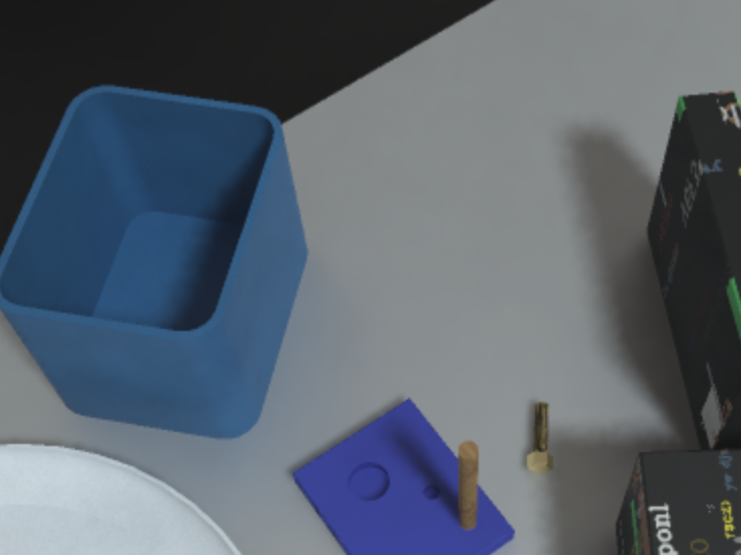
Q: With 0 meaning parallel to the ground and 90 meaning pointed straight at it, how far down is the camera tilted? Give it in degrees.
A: 57
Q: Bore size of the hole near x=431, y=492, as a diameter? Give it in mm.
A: 6
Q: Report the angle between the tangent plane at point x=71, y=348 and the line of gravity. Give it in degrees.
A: 0
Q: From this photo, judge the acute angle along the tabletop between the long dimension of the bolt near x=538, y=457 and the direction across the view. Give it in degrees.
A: 84
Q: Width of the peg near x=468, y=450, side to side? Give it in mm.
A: 6
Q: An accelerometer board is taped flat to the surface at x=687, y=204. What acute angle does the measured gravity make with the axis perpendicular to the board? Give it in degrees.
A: 90
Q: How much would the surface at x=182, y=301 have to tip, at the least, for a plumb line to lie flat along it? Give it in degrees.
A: 90
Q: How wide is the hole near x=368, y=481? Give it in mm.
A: 14
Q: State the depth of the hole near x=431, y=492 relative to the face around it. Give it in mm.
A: 4
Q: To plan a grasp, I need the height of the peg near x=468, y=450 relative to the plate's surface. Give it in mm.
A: 58
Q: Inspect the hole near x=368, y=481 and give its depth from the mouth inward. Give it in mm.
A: 5
